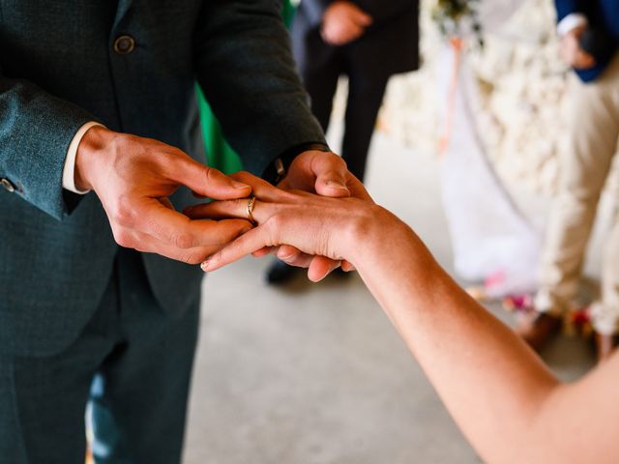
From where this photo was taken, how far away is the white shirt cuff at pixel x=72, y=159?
106.5 centimetres
